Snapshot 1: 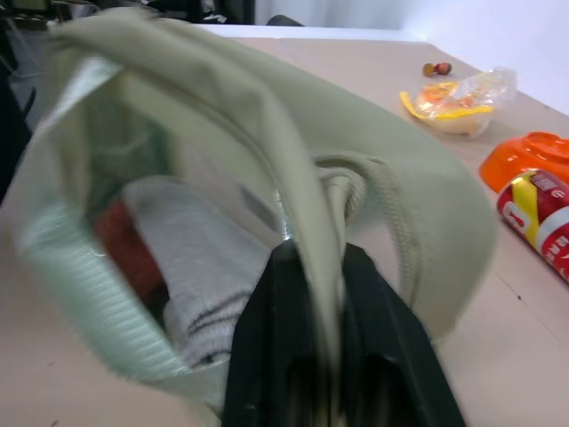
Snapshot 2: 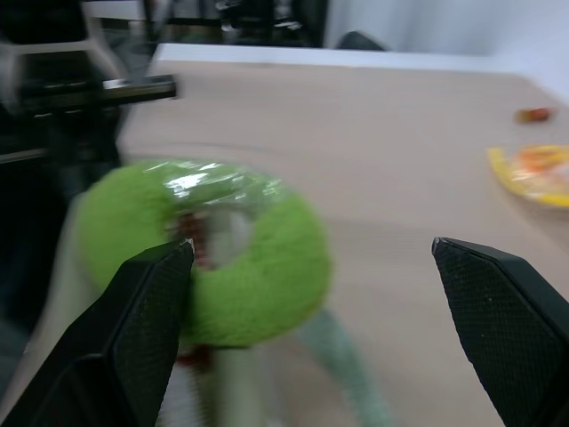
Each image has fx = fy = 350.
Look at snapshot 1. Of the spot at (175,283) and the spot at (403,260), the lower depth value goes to the spot at (403,260).
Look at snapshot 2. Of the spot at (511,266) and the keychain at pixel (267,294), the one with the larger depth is the keychain at pixel (267,294).
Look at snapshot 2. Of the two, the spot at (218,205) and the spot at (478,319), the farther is the spot at (218,205).
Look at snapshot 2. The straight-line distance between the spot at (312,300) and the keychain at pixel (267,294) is 0.014 metres.
